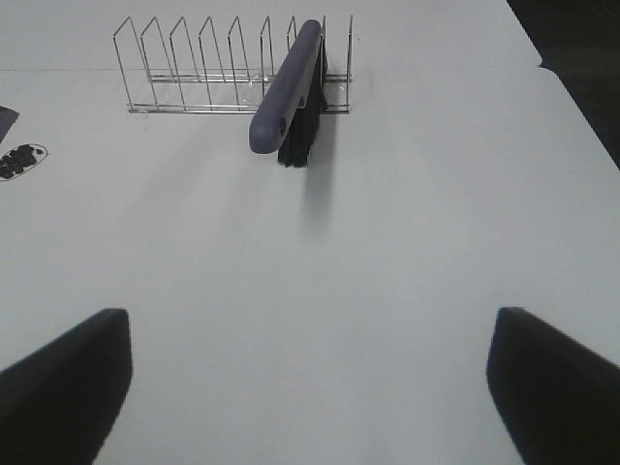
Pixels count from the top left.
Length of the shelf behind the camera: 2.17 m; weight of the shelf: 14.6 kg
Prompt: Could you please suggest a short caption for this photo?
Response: A brush leaning on a wire rack

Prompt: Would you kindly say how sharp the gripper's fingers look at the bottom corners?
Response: Blurry and out of focus

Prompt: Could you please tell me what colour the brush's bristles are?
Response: Black

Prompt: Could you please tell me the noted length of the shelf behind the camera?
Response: 2.17 m

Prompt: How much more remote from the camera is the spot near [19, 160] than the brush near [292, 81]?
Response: 12.6cm

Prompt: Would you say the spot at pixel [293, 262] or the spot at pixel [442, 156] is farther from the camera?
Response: The spot at pixel [442, 156]

